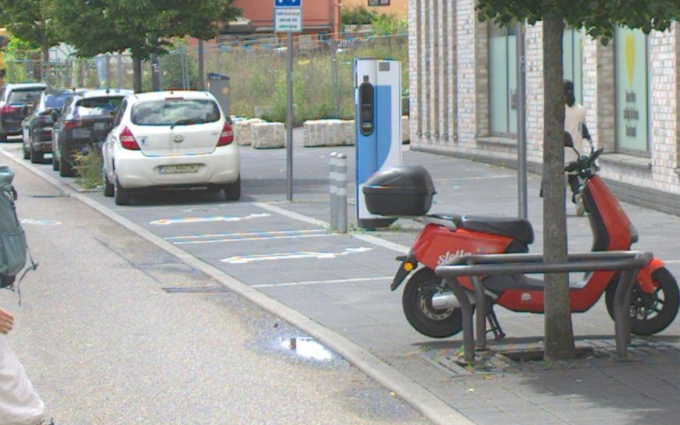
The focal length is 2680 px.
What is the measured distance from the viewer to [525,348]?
16.4 m

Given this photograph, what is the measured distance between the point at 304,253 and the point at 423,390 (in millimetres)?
10934

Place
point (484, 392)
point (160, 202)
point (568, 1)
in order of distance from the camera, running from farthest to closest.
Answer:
point (160, 202) > point (568, 1) > point (484, 392)

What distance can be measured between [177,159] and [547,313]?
1934 centimetres

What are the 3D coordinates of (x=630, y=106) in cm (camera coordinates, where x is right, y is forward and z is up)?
(370, 3422, 134)

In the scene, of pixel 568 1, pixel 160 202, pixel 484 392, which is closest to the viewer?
pixel 484 392

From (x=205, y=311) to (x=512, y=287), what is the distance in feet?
12.8

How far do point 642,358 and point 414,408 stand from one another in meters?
1.87

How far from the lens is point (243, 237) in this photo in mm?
28565

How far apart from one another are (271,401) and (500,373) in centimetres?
146

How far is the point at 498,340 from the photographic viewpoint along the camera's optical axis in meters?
15.2

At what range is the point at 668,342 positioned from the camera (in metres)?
16.5

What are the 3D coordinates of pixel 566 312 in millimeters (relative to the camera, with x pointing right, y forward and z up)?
(1349, 15989, -591)

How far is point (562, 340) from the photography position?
1687cm

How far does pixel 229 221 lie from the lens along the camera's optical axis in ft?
104

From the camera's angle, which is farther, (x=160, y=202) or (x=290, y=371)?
(x=160, y=202)

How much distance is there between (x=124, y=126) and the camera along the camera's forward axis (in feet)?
125

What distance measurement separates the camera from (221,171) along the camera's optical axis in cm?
3561

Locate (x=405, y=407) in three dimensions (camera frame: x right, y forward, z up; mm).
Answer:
(345, 14172, -1022)

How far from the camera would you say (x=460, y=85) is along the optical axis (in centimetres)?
4860

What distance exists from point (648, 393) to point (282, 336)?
4.30 meters
